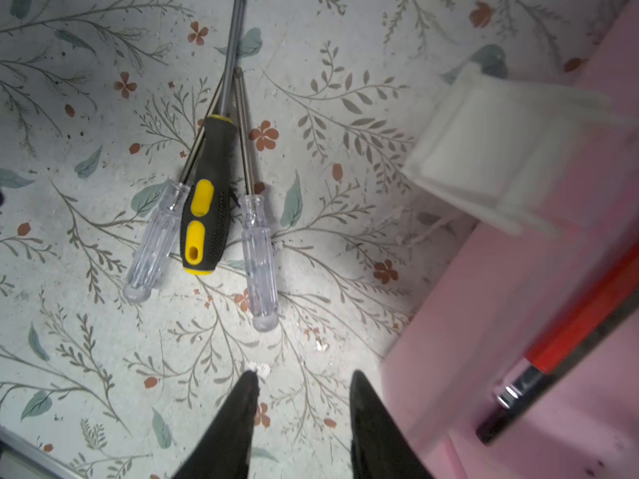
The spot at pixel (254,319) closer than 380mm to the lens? yes
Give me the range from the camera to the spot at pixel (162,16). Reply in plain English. It's about 152mm away.
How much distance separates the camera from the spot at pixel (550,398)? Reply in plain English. That's 164mm.
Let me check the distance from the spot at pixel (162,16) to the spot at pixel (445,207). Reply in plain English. About 197mm, straight-line.
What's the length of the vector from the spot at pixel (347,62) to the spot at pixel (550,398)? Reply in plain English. Looks like 213mm.
